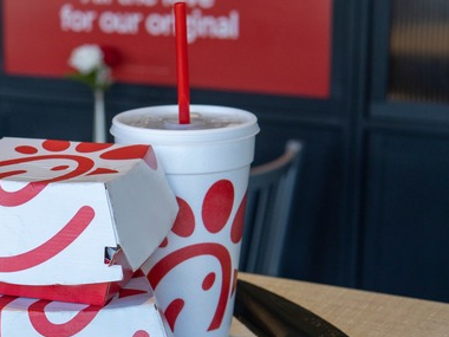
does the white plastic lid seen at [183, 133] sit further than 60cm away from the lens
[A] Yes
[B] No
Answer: A
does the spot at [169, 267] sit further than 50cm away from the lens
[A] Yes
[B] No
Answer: A
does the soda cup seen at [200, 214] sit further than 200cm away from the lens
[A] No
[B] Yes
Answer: A
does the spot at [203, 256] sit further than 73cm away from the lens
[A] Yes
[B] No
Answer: A
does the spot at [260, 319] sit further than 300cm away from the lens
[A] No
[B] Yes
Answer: A
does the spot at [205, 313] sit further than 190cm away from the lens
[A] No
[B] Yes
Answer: A
